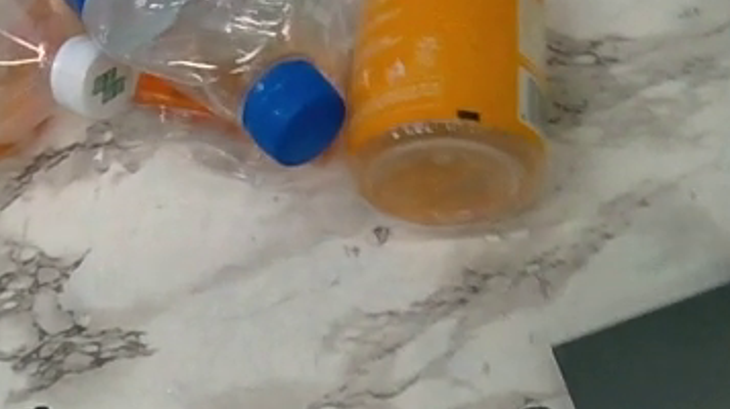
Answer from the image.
Measured point to point, the bottle @ (444, 133) and the blue cap @ (295, 113) are 1.8in apart.
Edge to edge, the blue cap @ (295, 113) spans 1.2in.
The bottle @ (444, 133) is at a depth of 9.1in.
